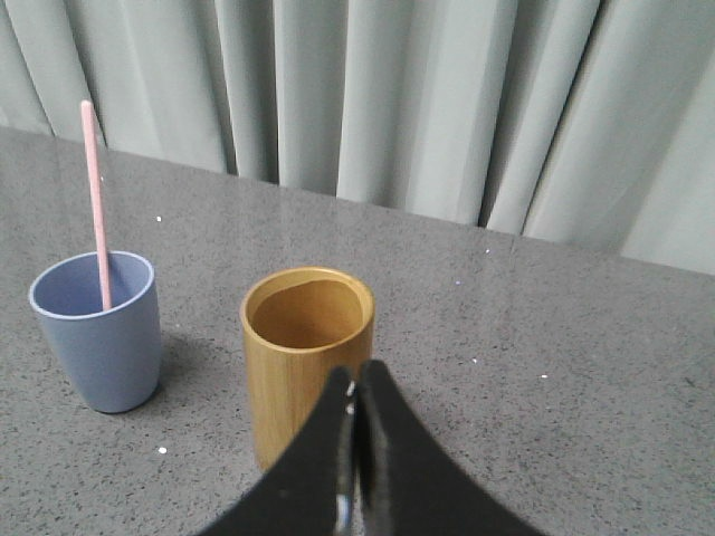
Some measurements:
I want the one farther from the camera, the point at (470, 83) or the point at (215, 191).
The point at (215, 191).
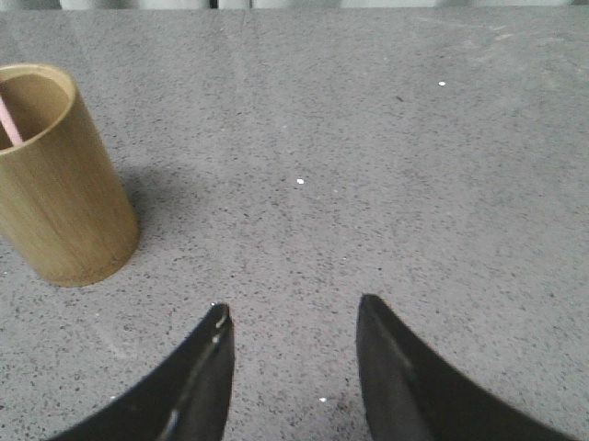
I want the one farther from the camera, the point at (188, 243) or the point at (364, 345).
The point at (188, 243).
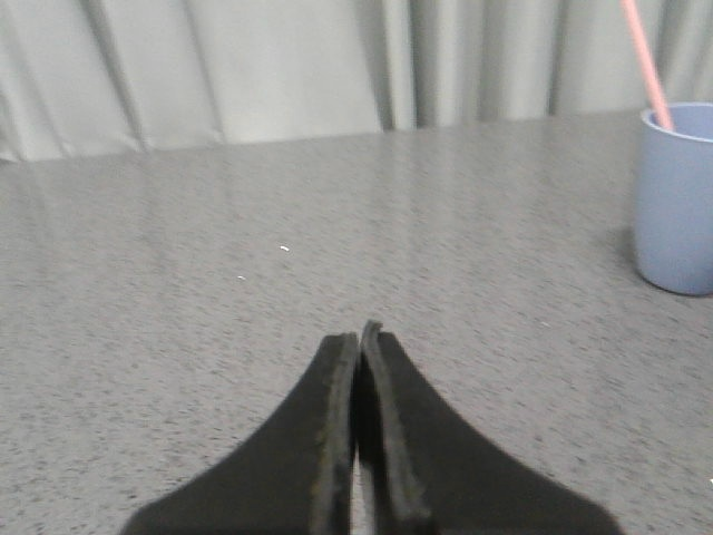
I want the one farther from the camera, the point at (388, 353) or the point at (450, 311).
The point at (450, 311).
